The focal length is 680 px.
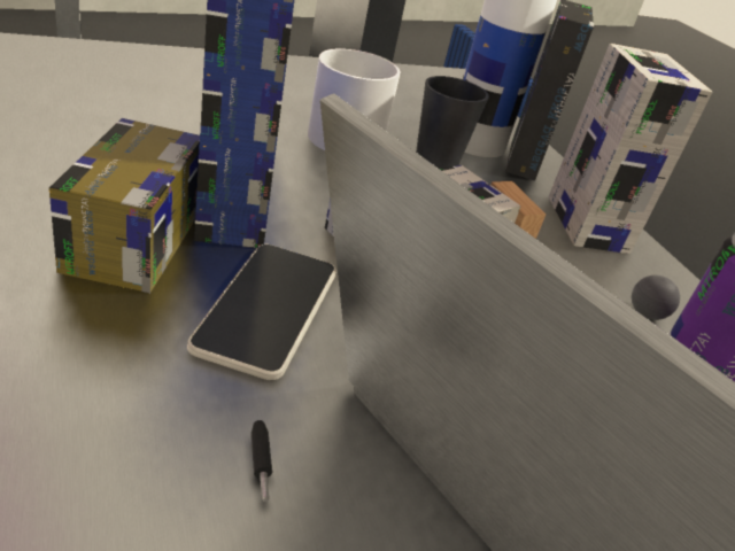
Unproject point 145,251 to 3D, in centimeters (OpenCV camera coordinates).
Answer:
(-15.7, -1.7, 48.0)

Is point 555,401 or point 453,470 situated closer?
point 555,401

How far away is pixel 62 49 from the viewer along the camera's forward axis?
833mm

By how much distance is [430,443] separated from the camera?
38.6 centimetres

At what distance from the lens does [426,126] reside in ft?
2.368

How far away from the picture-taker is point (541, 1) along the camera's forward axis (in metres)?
0.714

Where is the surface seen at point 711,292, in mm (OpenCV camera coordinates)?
(260, 13, 512)

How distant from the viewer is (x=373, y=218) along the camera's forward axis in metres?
0.313

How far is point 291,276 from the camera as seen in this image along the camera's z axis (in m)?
0.538

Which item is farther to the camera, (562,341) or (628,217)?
(628,217)

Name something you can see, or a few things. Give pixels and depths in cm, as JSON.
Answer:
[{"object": "box", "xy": [625, 147], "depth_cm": 61.9}, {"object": "ball", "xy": [656, 297], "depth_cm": 57.7}, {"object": "cup", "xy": [448, 118], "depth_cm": 70.2}, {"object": "phone", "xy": [263, 312], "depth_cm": 49.6}]

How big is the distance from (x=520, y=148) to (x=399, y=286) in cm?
50.0

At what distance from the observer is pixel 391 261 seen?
319mm

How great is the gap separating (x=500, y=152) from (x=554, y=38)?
0.158 meters

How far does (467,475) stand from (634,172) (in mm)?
394

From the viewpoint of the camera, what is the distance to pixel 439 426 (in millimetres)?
363

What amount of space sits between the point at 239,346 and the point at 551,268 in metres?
0.287

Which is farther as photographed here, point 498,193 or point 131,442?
point 498,193
